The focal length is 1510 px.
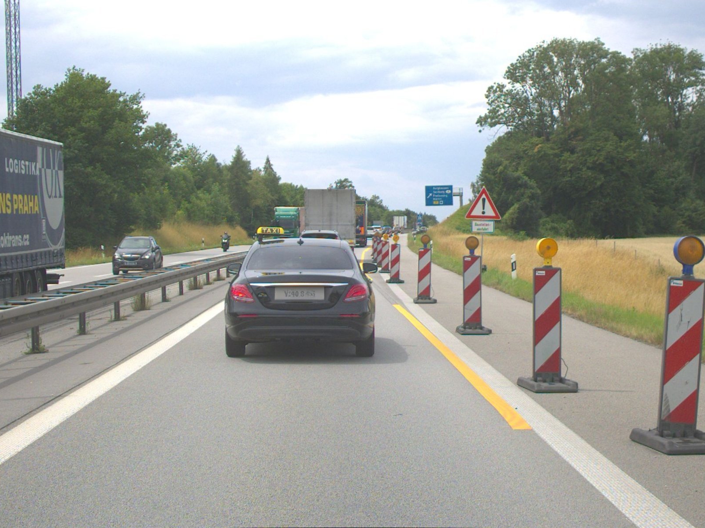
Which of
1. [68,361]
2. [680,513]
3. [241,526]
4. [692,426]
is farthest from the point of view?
[68,361]

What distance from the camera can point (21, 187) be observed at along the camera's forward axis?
3309cm

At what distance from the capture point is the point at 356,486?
913cm

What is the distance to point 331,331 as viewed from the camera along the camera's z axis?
16894mm

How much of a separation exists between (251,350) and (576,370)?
3768 mm

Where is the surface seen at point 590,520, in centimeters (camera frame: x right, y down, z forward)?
(127, 136, 807)

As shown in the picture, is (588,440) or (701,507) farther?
(588,440)

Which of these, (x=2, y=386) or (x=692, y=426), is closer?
(x=692, y=426)

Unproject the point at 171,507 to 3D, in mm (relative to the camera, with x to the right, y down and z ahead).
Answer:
(-1013, 1354, 8446)

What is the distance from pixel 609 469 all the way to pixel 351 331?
23.7ft

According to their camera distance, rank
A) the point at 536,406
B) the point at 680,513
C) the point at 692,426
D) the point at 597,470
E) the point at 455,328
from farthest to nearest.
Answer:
the point at 455,328 → the point at 536,406 → the point at 692,426 → the point at 597,470 → the point at 680,513

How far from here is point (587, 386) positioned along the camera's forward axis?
48.1ft

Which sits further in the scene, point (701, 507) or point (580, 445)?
point (580, 445)

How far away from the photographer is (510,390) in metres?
14.8

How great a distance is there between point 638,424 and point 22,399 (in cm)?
580

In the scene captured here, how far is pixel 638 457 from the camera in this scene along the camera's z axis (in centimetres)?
1034

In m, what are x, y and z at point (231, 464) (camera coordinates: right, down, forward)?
(-0.80, 1.32, 10.01)

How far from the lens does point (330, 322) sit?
55.2 ft

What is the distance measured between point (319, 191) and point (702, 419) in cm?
6286

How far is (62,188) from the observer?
124ft

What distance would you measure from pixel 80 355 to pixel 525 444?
10188mm

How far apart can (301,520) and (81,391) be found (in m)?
6.81

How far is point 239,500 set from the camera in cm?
855
